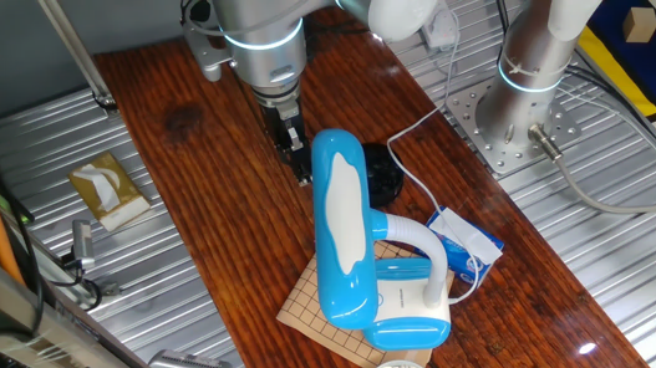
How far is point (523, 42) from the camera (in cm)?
99.8
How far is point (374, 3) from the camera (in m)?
0.611
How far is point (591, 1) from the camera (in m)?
0.906
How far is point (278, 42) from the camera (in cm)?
68.4
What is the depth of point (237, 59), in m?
0.708
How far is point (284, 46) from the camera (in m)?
0.694
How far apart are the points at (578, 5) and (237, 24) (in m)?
0.539
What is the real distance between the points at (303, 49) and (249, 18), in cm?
10.7
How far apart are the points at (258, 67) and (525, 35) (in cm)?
50.4
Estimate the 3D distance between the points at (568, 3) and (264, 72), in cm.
48.4
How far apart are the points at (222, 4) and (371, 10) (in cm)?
16.6
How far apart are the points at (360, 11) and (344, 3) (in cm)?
2.9
